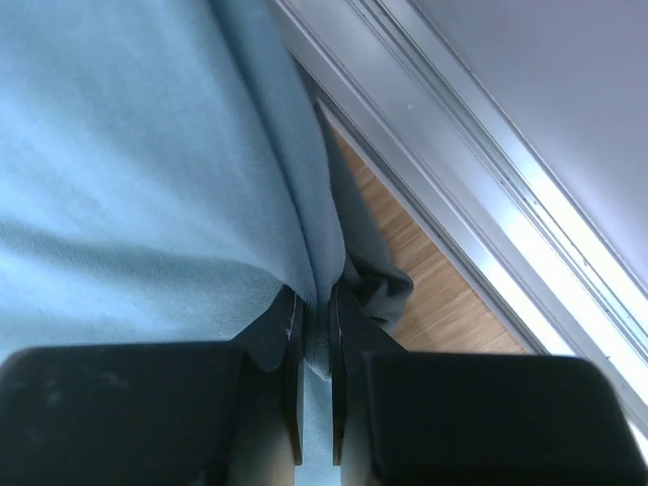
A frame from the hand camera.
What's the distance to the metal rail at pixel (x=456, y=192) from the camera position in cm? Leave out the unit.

14.4

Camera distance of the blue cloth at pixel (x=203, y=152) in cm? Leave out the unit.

14.0

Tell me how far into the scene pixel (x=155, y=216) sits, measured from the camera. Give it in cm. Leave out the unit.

15.1

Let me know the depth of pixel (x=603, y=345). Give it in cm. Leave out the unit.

15.1

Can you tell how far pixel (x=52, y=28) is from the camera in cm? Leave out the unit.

13.8

